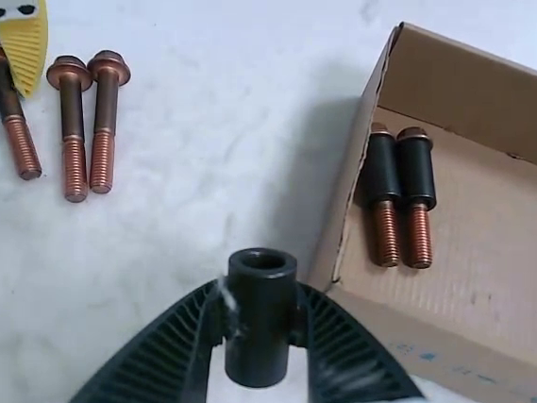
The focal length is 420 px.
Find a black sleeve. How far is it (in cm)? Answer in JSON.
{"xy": [260, 326], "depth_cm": 11.9}
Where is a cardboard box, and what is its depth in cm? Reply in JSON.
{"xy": [494, 282], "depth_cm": 21.4}
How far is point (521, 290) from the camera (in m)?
0.214
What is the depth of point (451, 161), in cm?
24.4
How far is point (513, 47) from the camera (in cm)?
31.2
